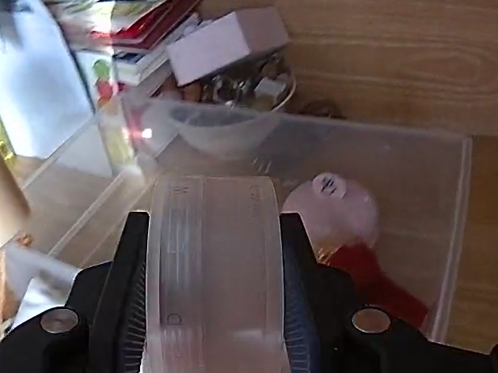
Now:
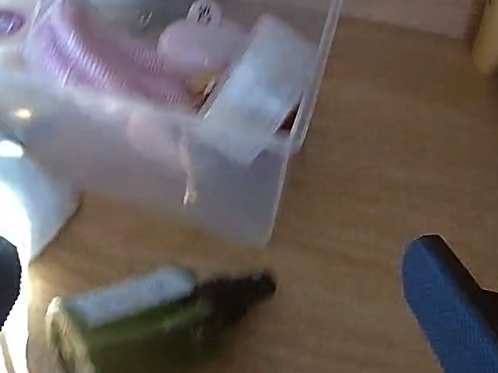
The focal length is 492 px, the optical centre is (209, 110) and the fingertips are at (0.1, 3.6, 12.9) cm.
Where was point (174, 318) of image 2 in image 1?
out of view
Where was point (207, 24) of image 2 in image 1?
[331, 195]
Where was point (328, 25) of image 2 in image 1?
[461, 193]
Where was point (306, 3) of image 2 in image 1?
[434, 166]
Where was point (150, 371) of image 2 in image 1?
out of view
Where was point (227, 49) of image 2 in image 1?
[354, 220]
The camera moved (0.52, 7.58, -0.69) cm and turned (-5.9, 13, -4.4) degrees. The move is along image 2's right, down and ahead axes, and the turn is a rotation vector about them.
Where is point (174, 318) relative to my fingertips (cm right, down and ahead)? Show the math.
Match in image 1: out of view, so can't triangulate
Estimated depth ≈ 15.7 cm
Right of the camera ≈ -1.2 cm
Down from the camera ≈ 7.1 cm
From the fingertips = (right, down, depth) - fingertips = (-1.2, 7.1, 15.7) - (0.1, 3.6, 12.9) = (-1.3, 3.5, 2.8) cm
Between the fingers? no
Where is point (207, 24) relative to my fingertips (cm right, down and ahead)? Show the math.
Match in image 1: (331, 195)
Lens distortion: small
Without the rotation = (331, 195) rotated by (5.9, -13, 4.4) degrees = (212, 146)
Parallax in y = 146 - 24 = 122 px
Pixels from centre = 146 - 110 = 36 px
Depth = (focal length · move down - pixels from centre · move ahead) / parallax = (492 · 7.58 - 36 · (-0.69)) / 122 = (3729.36 - (-24.84)) / 122 = 3754.2 / 122 = 30.8 cm
Right of the camera = (x - centre x) · depth / focal length = (207 - 209) · 30.8 / 492 = -0.1 cm
Down from the camera = (y - centre y) · depth / focal length = (24 - 110) · 30.8 / 492 = -5.4 cm
From the fingertips = (right, down, depth) - fingertips = (-0.1, -5.4, 30.8) - (0.1, 3.6, 12.9) = (-0.2, -9.0, 17.9) cm
Between the fingers? no
